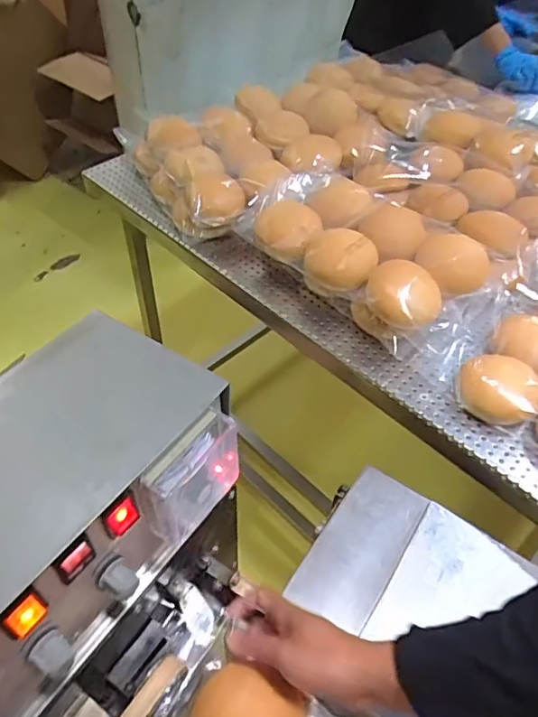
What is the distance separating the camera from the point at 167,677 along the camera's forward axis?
1.405 ft

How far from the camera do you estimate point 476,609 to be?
21.77 inches

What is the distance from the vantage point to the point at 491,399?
63.1cm

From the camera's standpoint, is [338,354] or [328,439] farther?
[328,439]

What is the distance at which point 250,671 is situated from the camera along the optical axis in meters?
0.45

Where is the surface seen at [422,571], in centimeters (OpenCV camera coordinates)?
(16.6, 22.9, 57.5)

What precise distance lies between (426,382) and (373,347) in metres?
0.08

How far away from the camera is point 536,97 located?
47.12 inches

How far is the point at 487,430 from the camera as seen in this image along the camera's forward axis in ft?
2.05

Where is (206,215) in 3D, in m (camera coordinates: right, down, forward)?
(-0.093, -0.212, 0.789)

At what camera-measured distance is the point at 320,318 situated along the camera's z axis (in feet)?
2.43

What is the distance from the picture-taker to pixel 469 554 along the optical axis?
0.58 meters

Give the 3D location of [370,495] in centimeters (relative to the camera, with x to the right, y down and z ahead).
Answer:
(11.7, 15.8, 61.4)

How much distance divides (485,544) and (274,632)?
277 mm

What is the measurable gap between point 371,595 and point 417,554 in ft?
0.22

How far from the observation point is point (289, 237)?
0.75 m

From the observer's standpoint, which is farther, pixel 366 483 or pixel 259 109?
pixel 259 109

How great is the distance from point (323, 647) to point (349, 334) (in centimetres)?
40.4

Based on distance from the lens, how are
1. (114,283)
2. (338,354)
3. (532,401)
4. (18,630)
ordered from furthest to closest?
(114,283) > (338,354) > (532,401) > (18,630)

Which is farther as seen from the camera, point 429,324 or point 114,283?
point 114,283

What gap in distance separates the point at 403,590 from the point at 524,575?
0.13m

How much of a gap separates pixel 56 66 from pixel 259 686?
209.4cm

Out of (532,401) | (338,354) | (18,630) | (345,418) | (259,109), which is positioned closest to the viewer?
(18,630)
